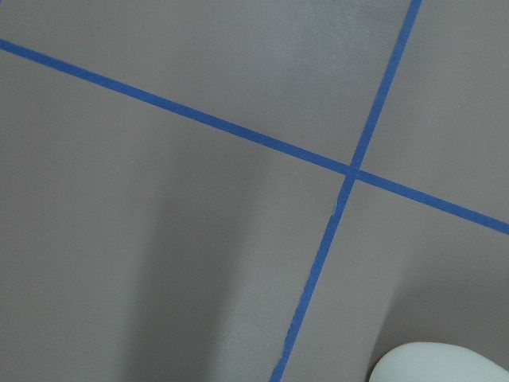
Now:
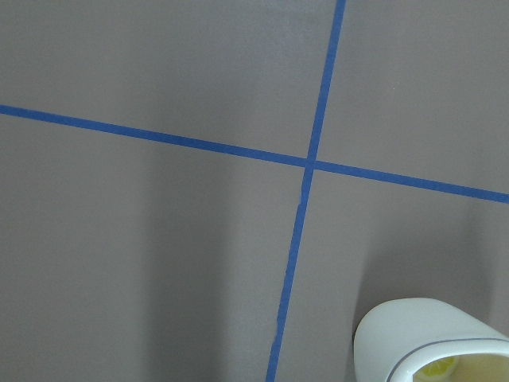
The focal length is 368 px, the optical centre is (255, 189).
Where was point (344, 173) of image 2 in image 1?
[389, 189]
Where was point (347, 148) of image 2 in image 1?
[397, 162]
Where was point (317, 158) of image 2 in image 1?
[361, 168]
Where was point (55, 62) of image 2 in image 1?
[92, 12]
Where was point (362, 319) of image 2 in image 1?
[381, 358]
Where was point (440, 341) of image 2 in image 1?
out of view
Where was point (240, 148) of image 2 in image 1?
[278, 141]
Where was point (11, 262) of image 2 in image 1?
[0, 222]
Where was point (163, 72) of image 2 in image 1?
[208, 44]
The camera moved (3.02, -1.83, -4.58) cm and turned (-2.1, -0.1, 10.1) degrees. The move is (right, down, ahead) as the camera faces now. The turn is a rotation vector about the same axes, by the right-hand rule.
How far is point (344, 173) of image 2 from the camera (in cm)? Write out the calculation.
In image 1: (389, 189)
Lens distortion: small
With the camera's turn undone = (389, 189) rotated by (2.1, 0.1, -10.1) degrees = (387, 152)
Shift in x = 387 − 344 = 43 px
Pixels from centre = 387 − 255 = 132 px
Depth = (focal length × move right − pixels from centre × move ahead) ÷ shift = (368 × 3.02 − 132 × (-4.58)) ÷ 43 = (1111.36 − (-604.56)) ÷ 43 = 1715.92 ÷ 43 = 39.9 cm
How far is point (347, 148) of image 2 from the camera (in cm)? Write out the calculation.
In image 1: (397, 162)
Lens distortion: small
With the camera's turn undone = (397, 162) rotated by (2.1, 0.1, -10.1) degrees = (390, 124)
Shift in x = 390 − 347 = 43 px
Pixels from centre = 390 − 255 = 135 px
Depth = (focal length × move right − pixels from centre × move ahead) ÷ shift = (368 × 3.02 − 135 × (-4.58)) ÷ 43 = (1111.36 − (-618.3)) ÷ 43 = 1729.66 ÷ 43 = 40.2 cm
